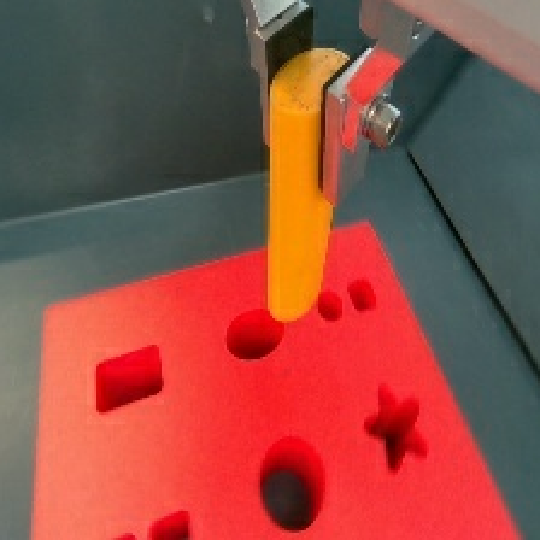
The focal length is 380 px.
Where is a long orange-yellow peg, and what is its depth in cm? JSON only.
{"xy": [300, 218], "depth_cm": 15.0}
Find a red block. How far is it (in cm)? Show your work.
Location: (172, 403)
Edge pixels: (42, 382), (444, 382)
Size in pixels = 444 - 42 = 402 px
Real size ≈ 23.5 cm
Depth = focal length * real size / size in pixels = 380 * 23.5 / 402 = 22.2 cm
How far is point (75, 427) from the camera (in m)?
0.195
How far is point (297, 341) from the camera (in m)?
0.237
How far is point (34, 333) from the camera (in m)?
0.268
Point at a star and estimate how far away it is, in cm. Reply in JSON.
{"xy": [394, 423], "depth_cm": 23.6}
